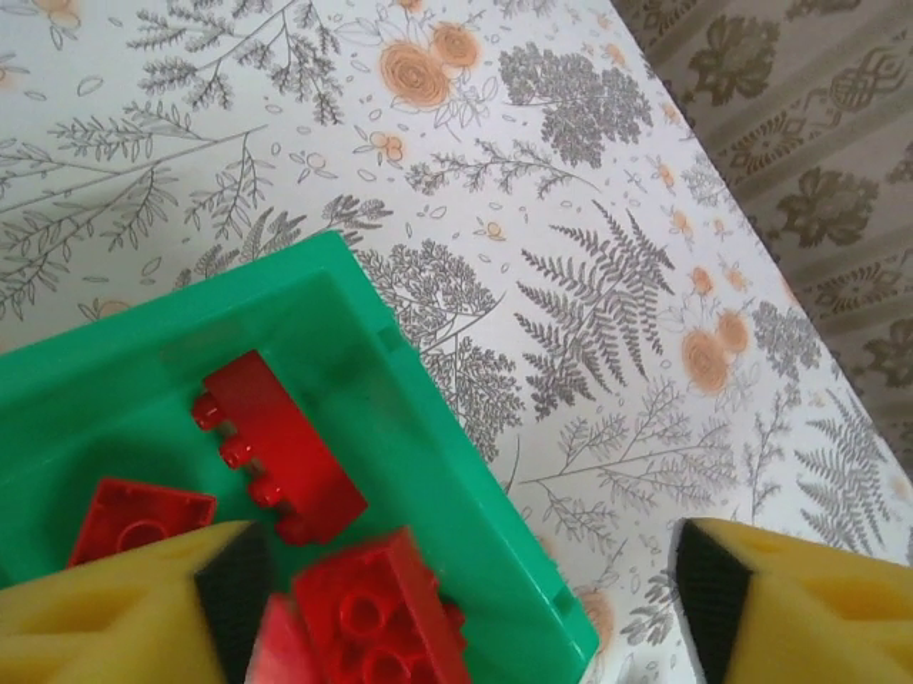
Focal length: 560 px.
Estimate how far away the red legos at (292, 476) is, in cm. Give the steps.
Actual size ≈ 6.4 cm
Opposite edges: (215, 370), (336, 536)
Size in the image = sqrt((336 - 215)^2 + (536 - 370)^2) = 205 px
Depth = focal length * actual size / size in the image = 560 * 6.4 / 205 = 17.5 cm
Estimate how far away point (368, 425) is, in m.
0.17
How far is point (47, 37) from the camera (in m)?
0.21
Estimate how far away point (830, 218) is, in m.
0.44
